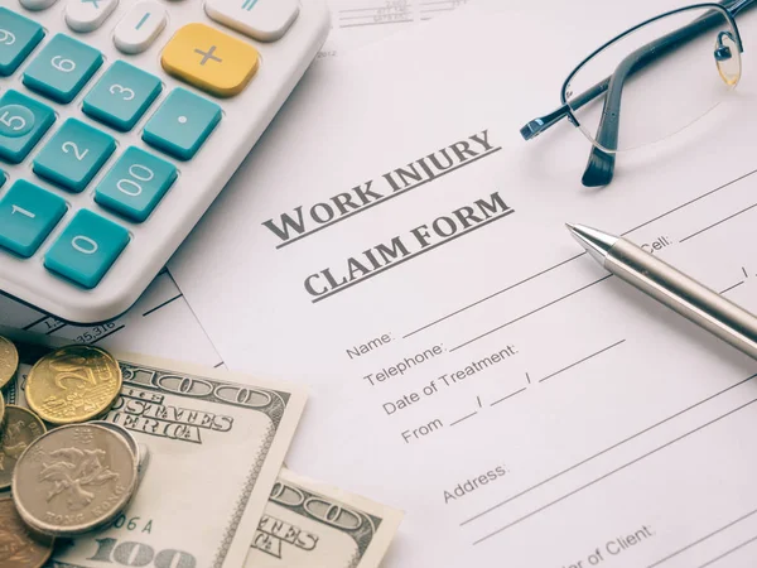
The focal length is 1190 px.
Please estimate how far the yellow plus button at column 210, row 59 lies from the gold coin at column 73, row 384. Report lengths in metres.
0.083 metres

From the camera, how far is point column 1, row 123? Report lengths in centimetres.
27.2 centimetres

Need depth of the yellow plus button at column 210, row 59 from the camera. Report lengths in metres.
0.283 metres

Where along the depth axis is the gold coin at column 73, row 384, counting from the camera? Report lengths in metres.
0.265 metres

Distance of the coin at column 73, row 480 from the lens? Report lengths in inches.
9.9 inches

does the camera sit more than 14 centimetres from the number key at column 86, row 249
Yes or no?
yes

